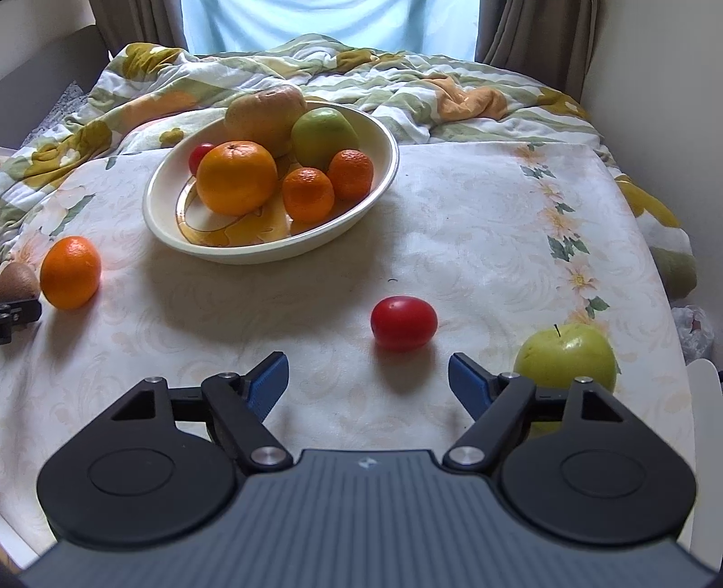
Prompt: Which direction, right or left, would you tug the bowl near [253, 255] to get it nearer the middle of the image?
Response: right

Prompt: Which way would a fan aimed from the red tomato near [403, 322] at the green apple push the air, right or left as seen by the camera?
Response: right

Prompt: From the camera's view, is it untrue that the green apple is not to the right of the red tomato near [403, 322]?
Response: yes

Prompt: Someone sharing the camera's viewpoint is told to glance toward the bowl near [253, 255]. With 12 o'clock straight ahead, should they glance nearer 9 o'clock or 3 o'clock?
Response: 9 o'clock

